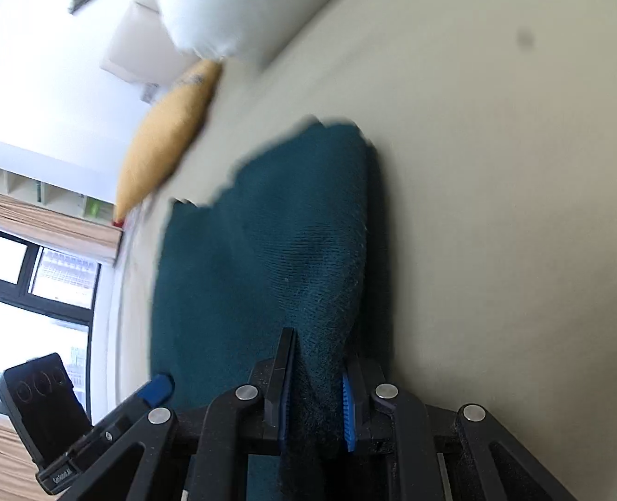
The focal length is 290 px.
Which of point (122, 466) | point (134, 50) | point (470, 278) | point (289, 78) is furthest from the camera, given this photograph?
point (134, 50)

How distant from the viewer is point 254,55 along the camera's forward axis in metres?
0.29

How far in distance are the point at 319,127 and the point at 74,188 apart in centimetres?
279.3

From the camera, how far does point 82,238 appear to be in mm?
2238

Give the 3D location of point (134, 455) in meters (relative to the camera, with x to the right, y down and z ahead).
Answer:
(-0.045, 0.051, 0.048)

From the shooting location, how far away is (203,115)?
584mm

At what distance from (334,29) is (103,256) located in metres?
3.03

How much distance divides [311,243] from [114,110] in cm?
254.6

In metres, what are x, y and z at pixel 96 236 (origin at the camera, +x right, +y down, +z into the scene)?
(-2.156, -0.175, 2.334)

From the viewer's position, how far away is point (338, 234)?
125 mm

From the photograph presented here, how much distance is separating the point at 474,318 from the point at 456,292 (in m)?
0.01

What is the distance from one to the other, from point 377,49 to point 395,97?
7.1 centimetres

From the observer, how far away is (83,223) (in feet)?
7.39

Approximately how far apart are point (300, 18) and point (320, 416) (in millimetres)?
383

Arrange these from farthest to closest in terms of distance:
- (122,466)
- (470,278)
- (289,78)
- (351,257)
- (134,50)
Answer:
(134,50) → (289,78) → (351,257) → (470,278) → (122,466)

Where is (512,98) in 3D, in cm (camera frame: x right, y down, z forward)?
(8.7, -6.7, 8.7)

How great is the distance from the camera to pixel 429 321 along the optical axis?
0.317 ft

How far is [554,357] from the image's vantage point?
5.8 centimetres

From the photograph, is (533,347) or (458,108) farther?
(458,108)

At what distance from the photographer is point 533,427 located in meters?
0.06

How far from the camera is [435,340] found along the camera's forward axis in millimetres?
92

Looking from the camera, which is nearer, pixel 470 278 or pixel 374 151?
pixel 470 278

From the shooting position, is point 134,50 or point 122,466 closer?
point 122,466
